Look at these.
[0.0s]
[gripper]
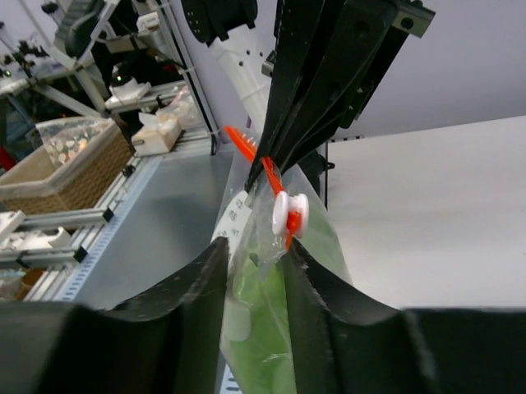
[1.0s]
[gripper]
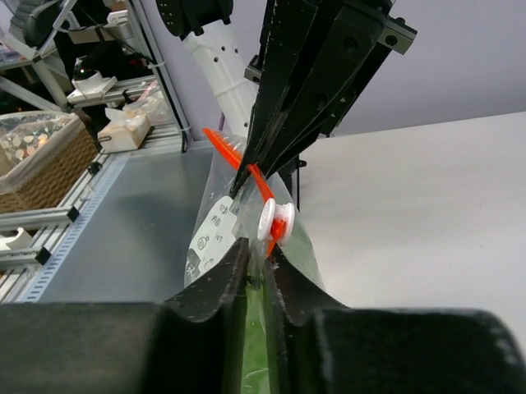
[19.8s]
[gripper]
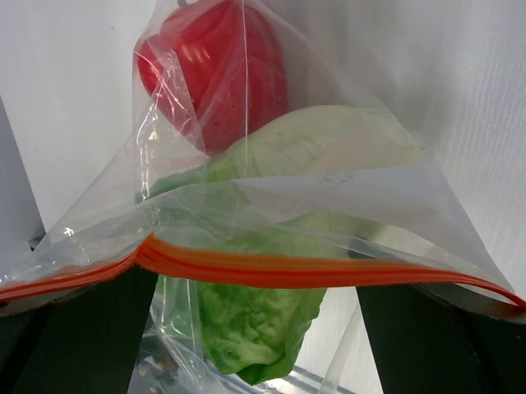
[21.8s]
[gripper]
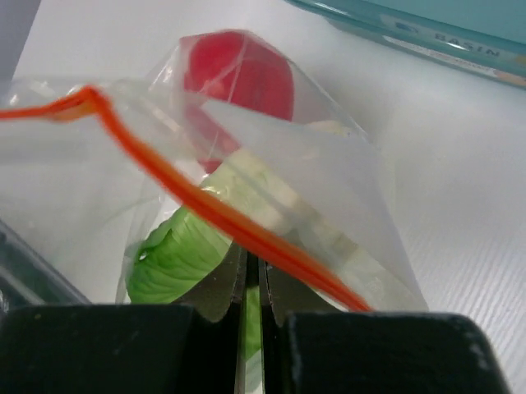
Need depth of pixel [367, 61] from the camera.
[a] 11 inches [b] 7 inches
a
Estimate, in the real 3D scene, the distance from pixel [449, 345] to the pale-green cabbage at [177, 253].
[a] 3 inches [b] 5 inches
b
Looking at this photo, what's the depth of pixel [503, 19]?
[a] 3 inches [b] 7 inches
b
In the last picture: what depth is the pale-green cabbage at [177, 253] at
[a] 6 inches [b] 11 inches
a
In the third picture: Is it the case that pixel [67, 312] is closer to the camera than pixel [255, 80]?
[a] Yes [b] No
a
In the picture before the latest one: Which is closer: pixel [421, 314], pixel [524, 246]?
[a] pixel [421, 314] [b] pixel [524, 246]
a
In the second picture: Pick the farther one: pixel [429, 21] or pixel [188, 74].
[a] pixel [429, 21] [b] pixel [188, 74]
b
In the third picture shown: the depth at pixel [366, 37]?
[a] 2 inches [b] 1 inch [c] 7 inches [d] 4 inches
c
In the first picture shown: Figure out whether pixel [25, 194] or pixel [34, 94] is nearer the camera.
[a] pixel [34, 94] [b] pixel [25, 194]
b
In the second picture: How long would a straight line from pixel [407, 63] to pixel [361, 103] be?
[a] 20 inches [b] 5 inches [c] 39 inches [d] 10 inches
b
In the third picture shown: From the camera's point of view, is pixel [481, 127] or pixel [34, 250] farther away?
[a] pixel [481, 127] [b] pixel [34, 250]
b
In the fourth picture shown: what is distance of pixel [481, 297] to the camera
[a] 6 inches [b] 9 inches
b
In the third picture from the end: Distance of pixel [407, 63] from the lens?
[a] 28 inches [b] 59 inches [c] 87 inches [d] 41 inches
a
